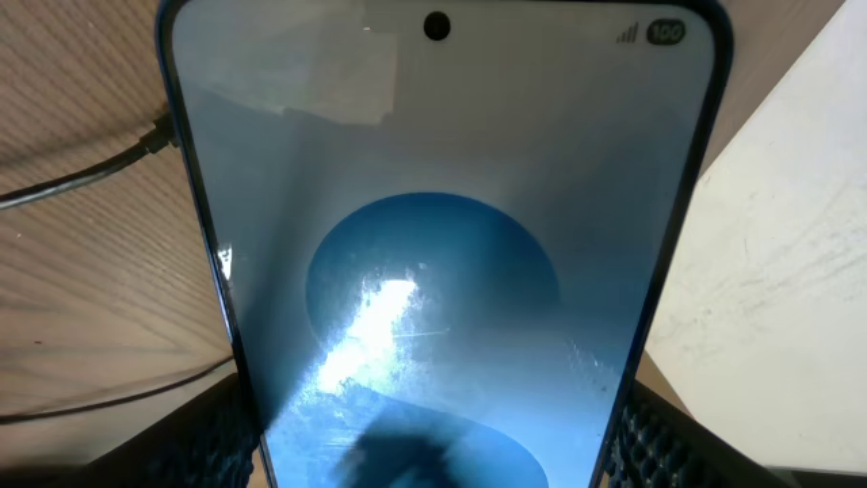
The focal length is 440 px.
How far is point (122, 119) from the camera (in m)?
0.15
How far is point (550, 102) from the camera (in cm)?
6.1
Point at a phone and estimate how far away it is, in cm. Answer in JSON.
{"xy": [443, 147], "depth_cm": 6.4}
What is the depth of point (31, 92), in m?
0.13
